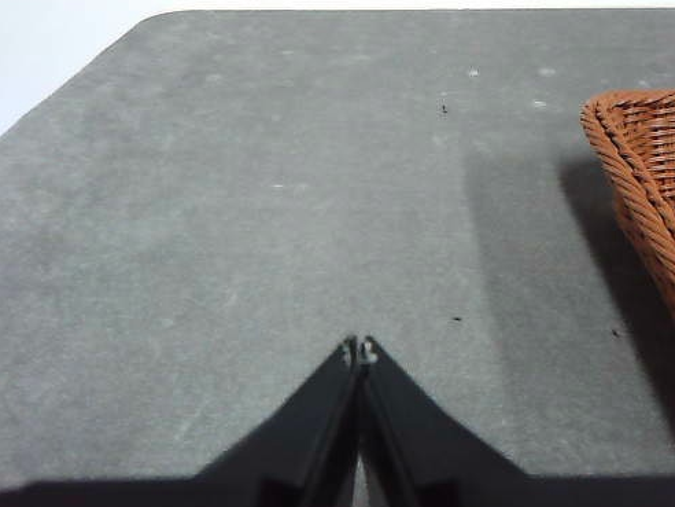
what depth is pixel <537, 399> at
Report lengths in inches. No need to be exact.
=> about 10 in
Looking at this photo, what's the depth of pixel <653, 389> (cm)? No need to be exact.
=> about 26 cm
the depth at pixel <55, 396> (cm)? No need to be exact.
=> about 28 cm
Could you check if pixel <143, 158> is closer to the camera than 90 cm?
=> yes
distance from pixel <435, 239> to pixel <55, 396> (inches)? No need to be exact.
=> about 8 in
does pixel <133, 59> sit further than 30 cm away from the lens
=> yes
